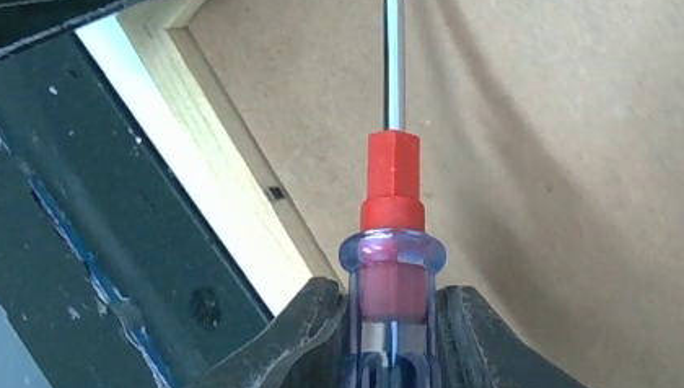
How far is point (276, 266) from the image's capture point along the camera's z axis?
0.225 m

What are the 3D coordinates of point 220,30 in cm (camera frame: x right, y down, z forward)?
(-3.5, -4.8, 21.3)

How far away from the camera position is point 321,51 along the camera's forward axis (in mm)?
194

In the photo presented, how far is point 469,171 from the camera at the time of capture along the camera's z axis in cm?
17.6

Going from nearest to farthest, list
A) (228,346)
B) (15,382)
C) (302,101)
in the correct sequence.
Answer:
(302,101), (228,346), (15,382)

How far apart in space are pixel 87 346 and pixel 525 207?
20.4 centimetres

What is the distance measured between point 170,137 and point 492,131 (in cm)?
11.9

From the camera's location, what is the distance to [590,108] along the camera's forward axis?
0.156 m

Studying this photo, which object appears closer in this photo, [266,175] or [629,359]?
[629,359]

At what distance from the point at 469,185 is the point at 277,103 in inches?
2.49

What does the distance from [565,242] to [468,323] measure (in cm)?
6.5

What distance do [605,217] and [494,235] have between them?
0.029 m

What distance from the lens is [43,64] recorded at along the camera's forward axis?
271 mm

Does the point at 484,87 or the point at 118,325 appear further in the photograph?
the point at 118,325

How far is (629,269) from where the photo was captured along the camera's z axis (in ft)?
0.521

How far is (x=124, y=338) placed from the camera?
10.96 inches

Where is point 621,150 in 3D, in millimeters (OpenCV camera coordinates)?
(63, -10, 154)

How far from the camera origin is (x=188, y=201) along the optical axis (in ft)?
0.811

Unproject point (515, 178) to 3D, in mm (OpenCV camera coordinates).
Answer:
(43, -4, 170)

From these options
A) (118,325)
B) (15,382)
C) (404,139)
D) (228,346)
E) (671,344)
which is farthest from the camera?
(15,382)

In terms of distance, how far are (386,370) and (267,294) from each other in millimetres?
119

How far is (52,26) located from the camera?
18.6cm

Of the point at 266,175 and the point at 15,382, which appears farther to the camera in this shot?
the point at 15,382
